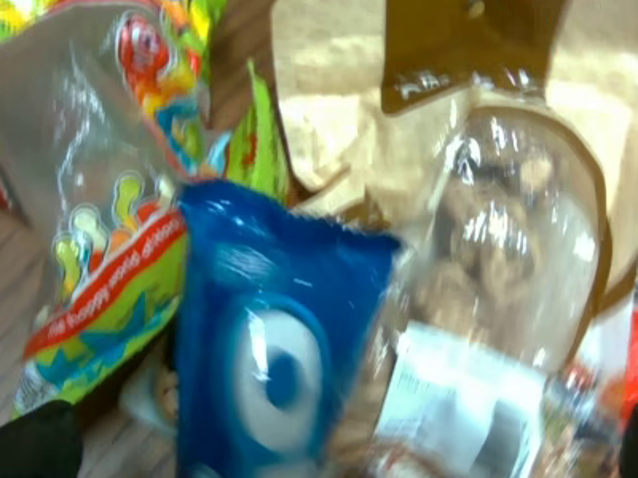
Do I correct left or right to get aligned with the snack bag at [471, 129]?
right

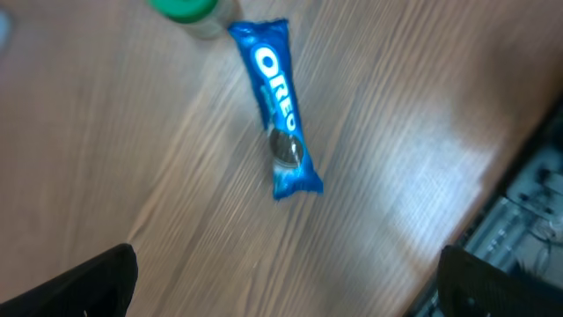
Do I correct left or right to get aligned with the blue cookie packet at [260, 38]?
left

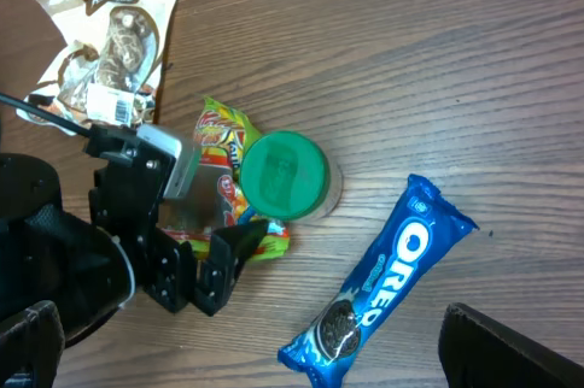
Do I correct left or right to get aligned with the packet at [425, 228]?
right

